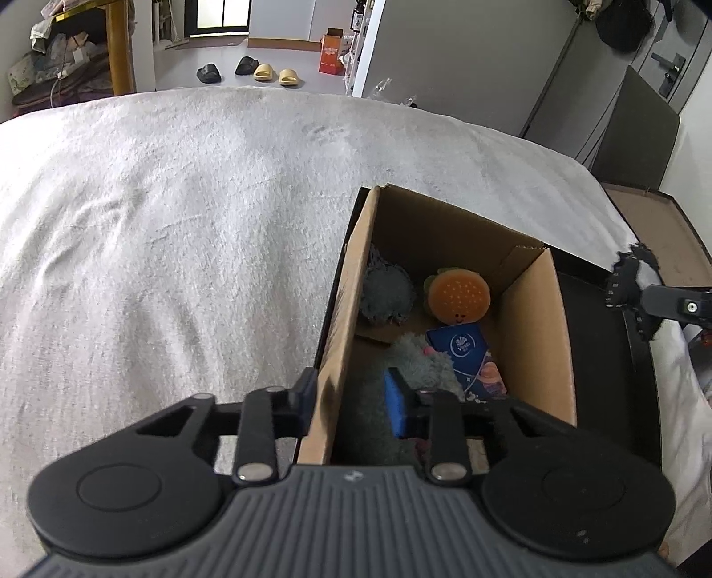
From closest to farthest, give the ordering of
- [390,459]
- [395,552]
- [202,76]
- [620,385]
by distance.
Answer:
[395,552] < [390,459] < [620,385] < [202,76]

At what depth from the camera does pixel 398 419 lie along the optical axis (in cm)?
9.4

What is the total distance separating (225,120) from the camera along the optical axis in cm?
42.5

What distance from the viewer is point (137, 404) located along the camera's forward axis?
0.191 meters

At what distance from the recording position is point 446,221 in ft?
0.736

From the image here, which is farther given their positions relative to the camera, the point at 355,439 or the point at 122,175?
the point at 122,175

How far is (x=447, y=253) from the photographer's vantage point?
24.6 cm

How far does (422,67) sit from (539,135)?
668 millimetres

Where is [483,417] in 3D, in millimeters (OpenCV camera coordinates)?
(36, 34, 82)

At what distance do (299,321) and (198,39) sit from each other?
3.011m

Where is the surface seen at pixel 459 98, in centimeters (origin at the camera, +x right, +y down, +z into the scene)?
(49.2, -90.6, 126.9)

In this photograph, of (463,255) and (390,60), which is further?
(390,60)

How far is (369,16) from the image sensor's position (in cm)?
109.4

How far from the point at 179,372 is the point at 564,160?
778mm

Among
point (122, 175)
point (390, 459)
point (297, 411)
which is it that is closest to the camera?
point (297, 411)

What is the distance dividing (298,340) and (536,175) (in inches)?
20.07

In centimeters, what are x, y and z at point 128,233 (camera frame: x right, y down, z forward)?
(-22.8, -6.3, 27.7)

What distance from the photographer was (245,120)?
1.414 ft

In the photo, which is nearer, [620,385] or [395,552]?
[395,552]

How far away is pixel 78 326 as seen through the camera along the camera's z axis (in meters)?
0.211

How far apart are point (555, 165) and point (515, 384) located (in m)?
0.552

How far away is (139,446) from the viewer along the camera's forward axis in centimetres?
5.7

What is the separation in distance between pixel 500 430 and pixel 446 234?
0.183m
